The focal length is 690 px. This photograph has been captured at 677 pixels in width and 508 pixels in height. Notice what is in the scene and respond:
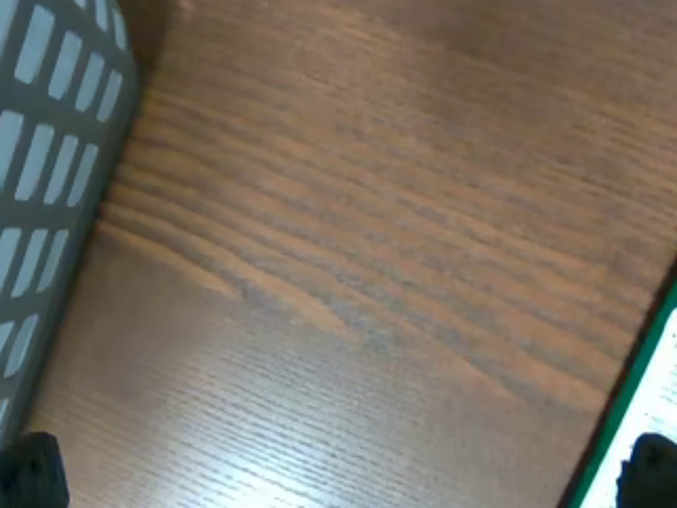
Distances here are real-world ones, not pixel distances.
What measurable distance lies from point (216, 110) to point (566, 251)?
174 mm

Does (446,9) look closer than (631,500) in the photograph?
No

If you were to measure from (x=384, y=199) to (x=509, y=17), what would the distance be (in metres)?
0.10

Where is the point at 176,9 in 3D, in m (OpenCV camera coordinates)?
(-0.079, -0.119, 0.327)

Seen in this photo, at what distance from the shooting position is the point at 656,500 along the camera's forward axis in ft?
0.28

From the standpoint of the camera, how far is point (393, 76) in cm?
31.5

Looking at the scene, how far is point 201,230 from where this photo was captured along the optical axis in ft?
1.06

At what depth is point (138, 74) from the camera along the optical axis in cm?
32.7

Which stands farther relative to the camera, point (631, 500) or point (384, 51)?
point (384, 51)

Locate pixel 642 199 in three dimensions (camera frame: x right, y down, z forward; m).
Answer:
(0.135, -0.025, 0.303)

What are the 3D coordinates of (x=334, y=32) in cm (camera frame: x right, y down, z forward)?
(-0.2, -10.4, 31.9)

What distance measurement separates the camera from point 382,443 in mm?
312

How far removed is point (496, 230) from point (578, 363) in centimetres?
6.9

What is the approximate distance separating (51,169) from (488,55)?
19.4cm

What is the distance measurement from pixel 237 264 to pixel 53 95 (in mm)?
119

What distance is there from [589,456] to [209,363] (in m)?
0.17

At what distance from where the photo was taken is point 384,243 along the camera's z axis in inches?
12.35

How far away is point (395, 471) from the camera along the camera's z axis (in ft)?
1.02

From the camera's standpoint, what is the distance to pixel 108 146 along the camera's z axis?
306 mm

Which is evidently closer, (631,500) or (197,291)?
(631,500)

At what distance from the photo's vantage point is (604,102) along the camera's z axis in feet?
1.00
